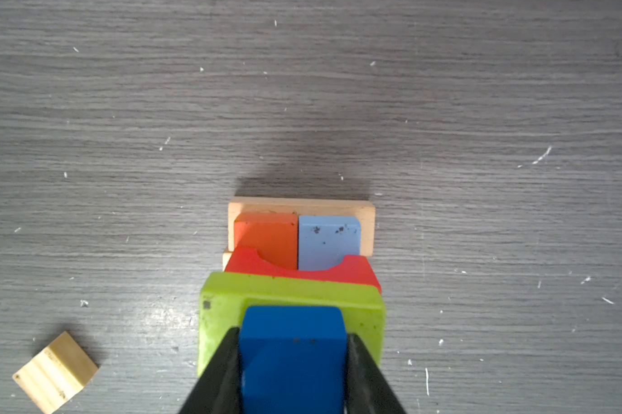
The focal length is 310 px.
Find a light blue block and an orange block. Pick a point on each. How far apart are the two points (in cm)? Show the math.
Light blue block: at (328, 233), depth ≈ 14.0 cm
Orange block: at (267, 233), depth ≈ 14.1 cm
Offset across the image ≈ 2.8 cm
Depth offset = 14.1 - 14.0 = 0.1 cm
Straight-line distance = √(offset across the image² + depth offset²) = √(2.8² + 0.1²) = 2.8 cm
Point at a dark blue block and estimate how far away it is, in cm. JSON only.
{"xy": [292, 338], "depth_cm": 8.2}
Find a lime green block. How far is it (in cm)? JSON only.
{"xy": [231, 291], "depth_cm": 10.0}
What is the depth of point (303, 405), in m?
0.08
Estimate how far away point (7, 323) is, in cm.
18.4
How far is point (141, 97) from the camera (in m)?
0.16
